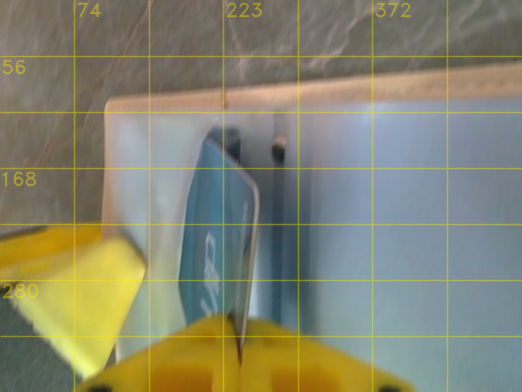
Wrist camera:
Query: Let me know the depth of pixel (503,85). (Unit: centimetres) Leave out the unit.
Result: 7.4
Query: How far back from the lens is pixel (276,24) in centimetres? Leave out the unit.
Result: 10.7
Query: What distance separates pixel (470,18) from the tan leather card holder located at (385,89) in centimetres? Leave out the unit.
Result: 2.0
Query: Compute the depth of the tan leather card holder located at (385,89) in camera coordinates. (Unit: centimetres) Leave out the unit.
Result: 8.9
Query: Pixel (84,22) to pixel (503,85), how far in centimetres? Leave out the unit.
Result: 17.1
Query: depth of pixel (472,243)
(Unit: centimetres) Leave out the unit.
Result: 8.0
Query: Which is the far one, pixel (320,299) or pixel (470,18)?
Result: pixel (320,299)
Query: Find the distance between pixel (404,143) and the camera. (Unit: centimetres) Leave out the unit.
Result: 8.6
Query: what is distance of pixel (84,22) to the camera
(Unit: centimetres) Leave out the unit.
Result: 18.2
